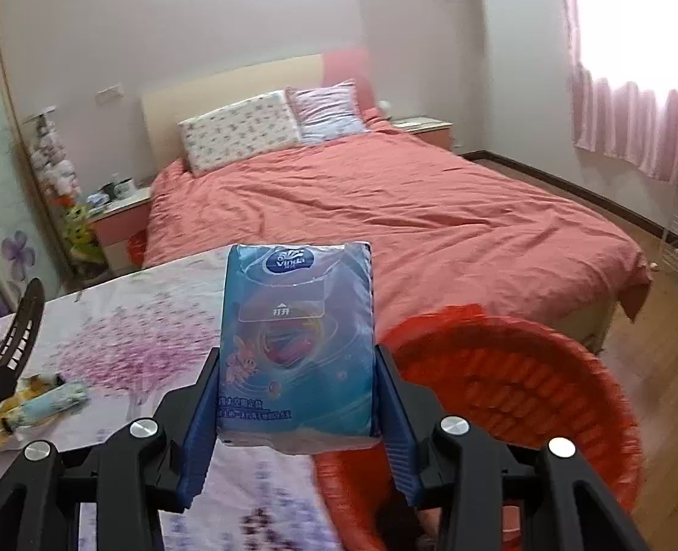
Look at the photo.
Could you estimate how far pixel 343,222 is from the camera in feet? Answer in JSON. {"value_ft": 4.0}
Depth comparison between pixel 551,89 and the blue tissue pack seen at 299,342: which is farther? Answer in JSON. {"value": "pixel 551,89"}
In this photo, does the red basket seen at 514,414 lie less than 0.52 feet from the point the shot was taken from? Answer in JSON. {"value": false}
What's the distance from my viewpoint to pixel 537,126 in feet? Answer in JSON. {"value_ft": 7.9}
